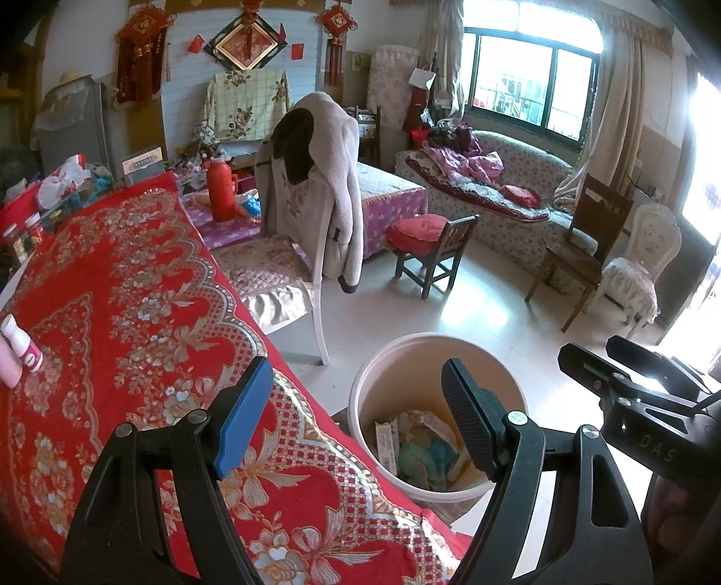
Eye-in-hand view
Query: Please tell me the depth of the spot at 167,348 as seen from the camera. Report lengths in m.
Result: 0.314
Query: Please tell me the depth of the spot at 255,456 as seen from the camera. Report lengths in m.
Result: 0.231
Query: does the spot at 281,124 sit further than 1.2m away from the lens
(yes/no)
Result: No
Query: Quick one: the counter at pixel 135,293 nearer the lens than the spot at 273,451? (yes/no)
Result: No
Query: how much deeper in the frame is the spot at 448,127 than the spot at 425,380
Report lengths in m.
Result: 1.906
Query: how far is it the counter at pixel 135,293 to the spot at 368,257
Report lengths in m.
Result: 1.525
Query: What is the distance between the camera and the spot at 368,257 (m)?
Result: 1.818
